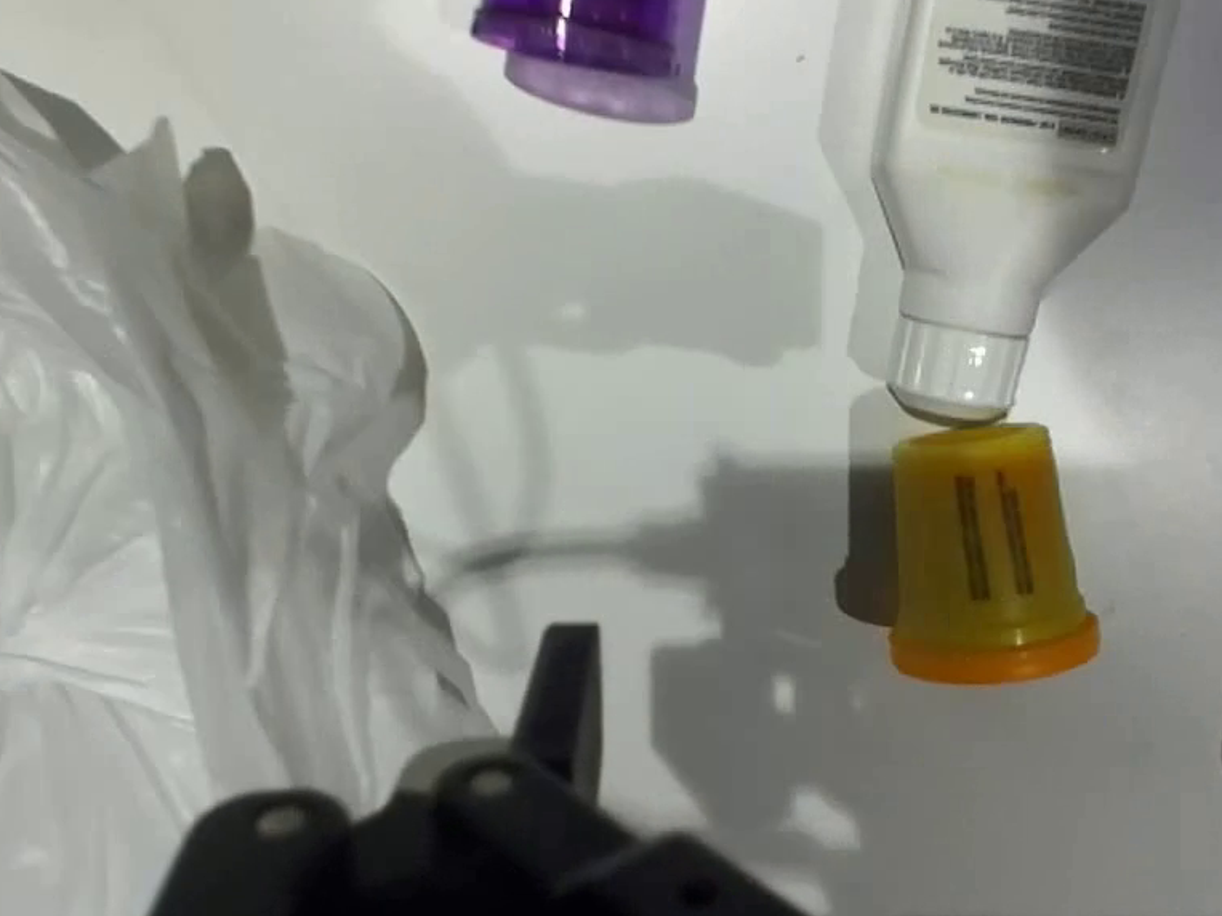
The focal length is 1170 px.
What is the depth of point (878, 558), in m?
0.319
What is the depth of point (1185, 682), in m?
0.327
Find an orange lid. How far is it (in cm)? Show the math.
Location: (990, 546)
Opposite edges: (976, 427), (998, 682)
Apparent span = √((998 − 976)² + (682 − 427)²) = 256 px
True span ≈ 6.1 cm
Depth = focal length × true span / apparent span = 1170 × 6.1 / 256 = 27.9 cm
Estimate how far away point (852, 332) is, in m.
0.301
